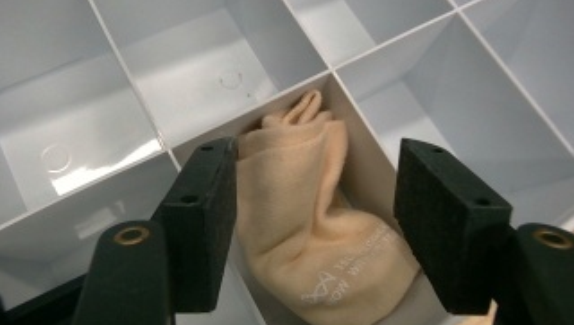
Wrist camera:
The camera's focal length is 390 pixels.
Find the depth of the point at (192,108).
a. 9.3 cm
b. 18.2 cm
b
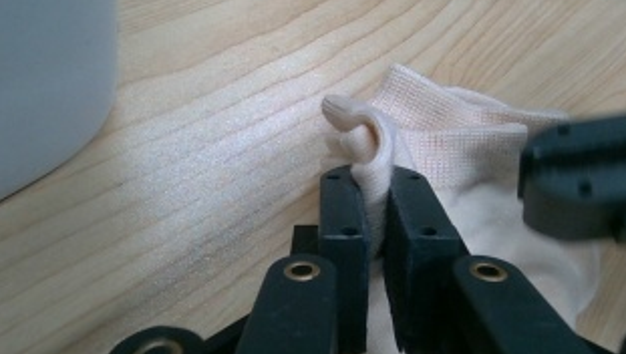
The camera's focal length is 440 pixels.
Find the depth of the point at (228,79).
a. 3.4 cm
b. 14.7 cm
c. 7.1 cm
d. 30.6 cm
b
